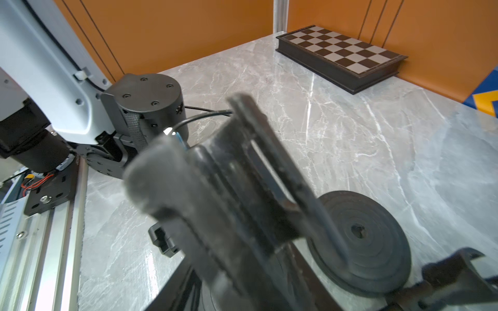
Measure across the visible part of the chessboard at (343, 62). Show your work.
Real size ≈ 31.4 cm
Opposite edges: (279, 40), (387, 77)
Size in the image = √((387 - 279)² + (77 - 40)²) = 114 px
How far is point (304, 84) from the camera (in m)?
0.447
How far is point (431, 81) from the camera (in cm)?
40.4
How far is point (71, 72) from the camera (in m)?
0.155
